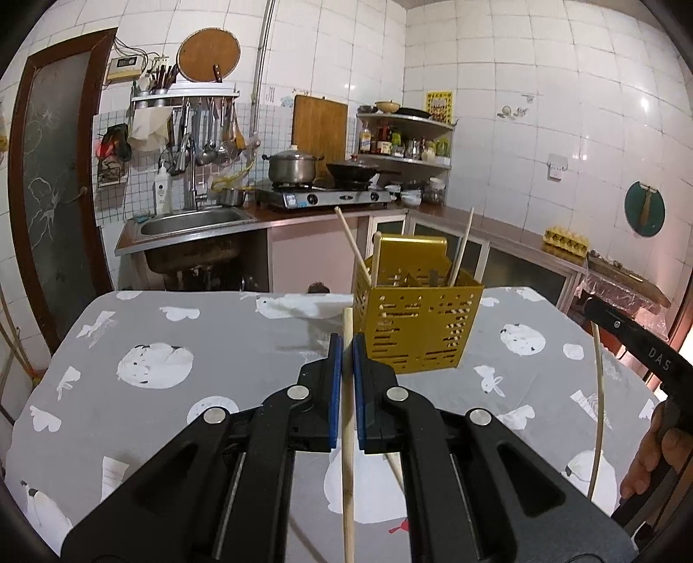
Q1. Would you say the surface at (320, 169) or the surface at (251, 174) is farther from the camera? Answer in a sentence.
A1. Between the surface at (320, 169) and the surface at (251, 174), the object deeper in the scene is the surface at (320, 169).

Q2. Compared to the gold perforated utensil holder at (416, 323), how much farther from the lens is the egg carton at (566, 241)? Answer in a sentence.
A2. The depth offset of the egg carton at (566, 241) relative to the gold perforated utensil holder at (416, 323) is 0.80 m.

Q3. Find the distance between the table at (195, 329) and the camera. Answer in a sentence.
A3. In camera coordinates, the table at (195, 329) has a depth of 0.37 m.

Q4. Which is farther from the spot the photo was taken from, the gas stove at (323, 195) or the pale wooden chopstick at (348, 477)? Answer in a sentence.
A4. Of the gas stove at (323, 195) and the pale wooden chopstick at (348, 477), the camera is farther from the gas stove.

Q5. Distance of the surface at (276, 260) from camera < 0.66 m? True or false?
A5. false

